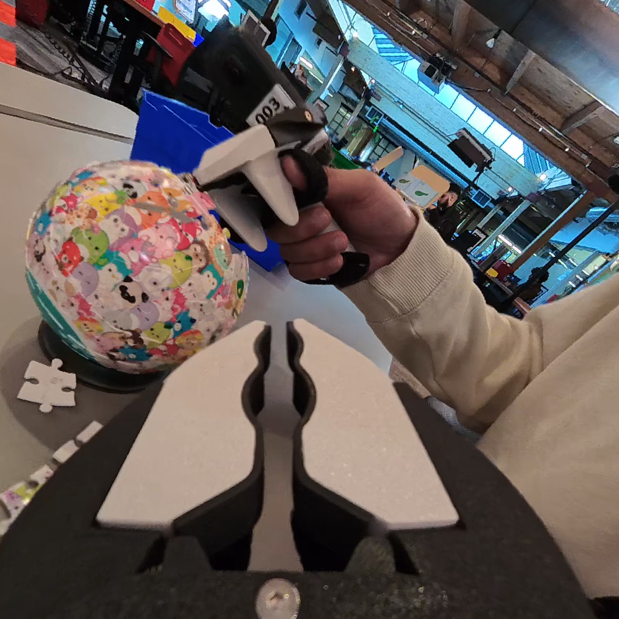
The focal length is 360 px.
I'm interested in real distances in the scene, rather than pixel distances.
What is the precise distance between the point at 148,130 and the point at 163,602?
1.965 ft

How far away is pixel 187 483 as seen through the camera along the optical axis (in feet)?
0.210

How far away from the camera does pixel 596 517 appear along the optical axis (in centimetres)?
21.9

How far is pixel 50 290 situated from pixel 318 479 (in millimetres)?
175

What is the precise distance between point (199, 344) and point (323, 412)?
0.142 meters

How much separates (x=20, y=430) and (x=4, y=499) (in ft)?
0.128

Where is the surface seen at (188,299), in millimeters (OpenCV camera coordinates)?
(-64, -4, 187)

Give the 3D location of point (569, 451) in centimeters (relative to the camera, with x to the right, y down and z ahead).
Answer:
(18.4, 10.4, 26.2)

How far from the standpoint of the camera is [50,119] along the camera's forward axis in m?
0.515

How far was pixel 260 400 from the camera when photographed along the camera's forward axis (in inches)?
4.07

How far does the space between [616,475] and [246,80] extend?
0.373m

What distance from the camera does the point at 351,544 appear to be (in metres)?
0.065

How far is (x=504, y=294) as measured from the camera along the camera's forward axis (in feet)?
14.610

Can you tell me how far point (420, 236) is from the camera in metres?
0.322

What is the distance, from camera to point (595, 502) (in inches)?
8.85

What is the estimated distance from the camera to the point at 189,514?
0.058 m

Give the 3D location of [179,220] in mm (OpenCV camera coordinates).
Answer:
(-67, -44, 186)
